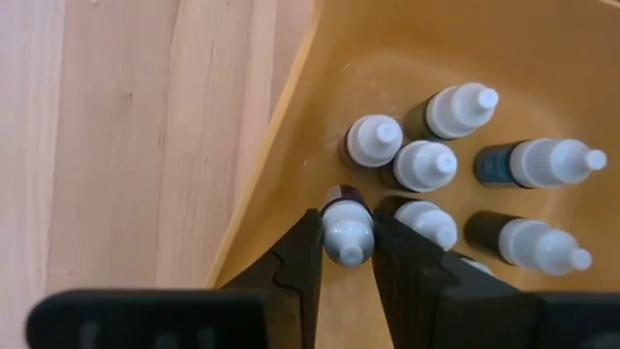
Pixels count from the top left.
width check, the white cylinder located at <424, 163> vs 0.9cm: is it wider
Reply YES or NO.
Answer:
YES.
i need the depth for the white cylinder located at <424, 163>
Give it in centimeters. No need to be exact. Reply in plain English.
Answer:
I'd say 10cm.
